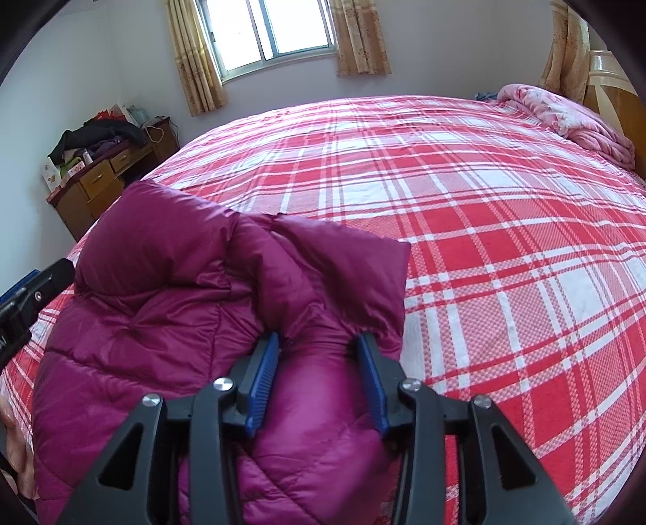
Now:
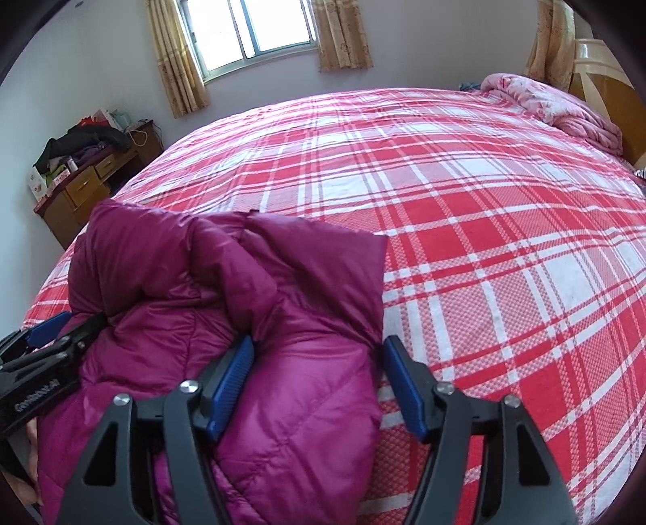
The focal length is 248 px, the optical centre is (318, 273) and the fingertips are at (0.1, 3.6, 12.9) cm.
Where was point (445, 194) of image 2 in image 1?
[464, 205]
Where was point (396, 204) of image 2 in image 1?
[416, 212]
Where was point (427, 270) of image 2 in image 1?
[446, 279]
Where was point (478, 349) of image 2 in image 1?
[493, 358]
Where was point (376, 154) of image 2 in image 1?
[396, 161]
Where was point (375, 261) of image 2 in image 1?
[400, 267]
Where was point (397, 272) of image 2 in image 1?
[417, 280]
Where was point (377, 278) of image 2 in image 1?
[401, 284]
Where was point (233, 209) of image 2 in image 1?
[254, 209]
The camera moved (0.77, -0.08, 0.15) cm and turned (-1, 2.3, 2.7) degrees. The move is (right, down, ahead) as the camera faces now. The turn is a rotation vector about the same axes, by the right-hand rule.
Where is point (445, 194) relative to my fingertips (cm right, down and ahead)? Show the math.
In image 1: (464, 205)
Lens distortion: too large to triangulate
Estimated depth ≈ 20.3 cm
Right of the camera ≈ 12.0 cm
Down from the camera ≈ -7.4 cm
Offset = (right, down, depth) - fingertips = (12.0, -7.4, 20.3) - (0.1, 3.6, 12.9) = (11.9, -11.0, 7.4) cm
Would closing now pinch that exact spot? no
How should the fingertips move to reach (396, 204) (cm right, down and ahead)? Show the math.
In image 1: (416, 212)
Lens distortion: small
With the camera's turn undone = (416, 212) rotated by (1, -2.3, -2.7) degrees = (402, 204)
Disparity in x = 402 - 396 = 6 px, too small to triangulate
Estimated depth ≈ 20.7 cm
Right of the camera ≈ 6.9 cm
Down from the camera ≈ -6.2 cm
Offset = (right, down, depth) - fingertips = (6.9, -6.2, 20.7) - (0.1, 3.6, 12.9) = (6.8, -9.8, 7.8) cm
Would closing now pinch that exact spot? no
